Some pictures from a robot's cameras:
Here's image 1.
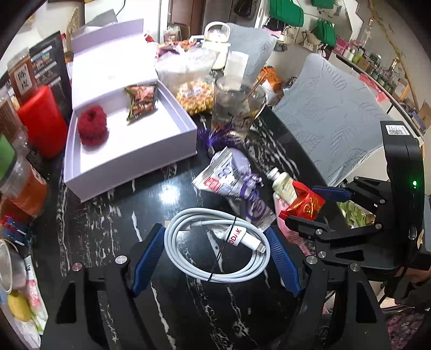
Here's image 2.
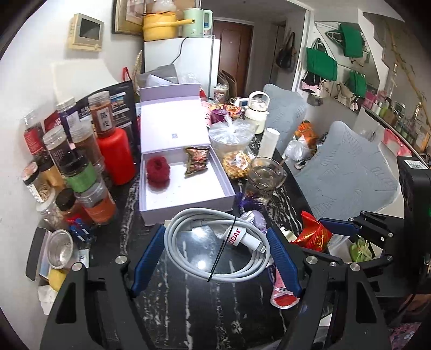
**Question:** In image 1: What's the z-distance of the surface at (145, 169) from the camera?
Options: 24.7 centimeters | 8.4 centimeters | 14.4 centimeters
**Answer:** 24.7 centimeters

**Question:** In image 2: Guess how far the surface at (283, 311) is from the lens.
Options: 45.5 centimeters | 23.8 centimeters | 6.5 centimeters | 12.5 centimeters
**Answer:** 23.8 centimeters

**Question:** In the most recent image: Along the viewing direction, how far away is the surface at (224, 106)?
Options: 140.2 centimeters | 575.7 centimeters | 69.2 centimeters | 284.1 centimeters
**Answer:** 69.2 centimeters

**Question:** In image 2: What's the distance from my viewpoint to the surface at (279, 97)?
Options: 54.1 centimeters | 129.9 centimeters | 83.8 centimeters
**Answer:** 83.8 centimeters

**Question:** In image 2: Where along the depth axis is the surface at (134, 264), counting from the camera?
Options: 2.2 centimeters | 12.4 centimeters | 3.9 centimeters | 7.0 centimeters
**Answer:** 7.0 centimeters

